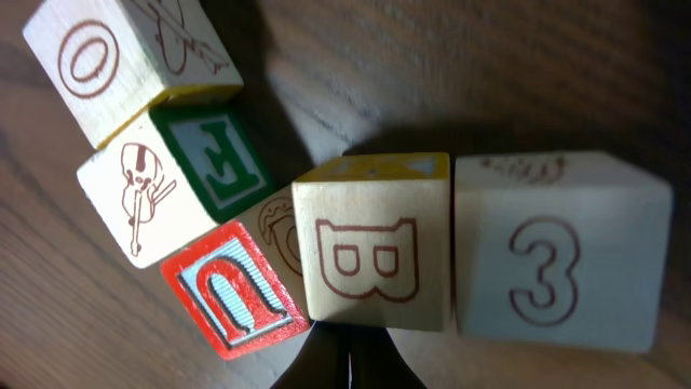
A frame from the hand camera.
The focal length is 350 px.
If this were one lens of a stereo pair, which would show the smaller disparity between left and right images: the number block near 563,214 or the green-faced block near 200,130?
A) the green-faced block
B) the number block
A) the green-faced block
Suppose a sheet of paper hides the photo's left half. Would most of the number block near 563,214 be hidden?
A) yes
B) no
B) no
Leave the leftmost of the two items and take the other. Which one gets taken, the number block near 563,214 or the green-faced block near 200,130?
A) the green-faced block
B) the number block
B) the number block
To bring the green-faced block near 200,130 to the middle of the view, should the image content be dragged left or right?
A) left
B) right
B) right
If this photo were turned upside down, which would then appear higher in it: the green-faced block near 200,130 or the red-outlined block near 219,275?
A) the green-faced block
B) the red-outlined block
B) the red-outlined block
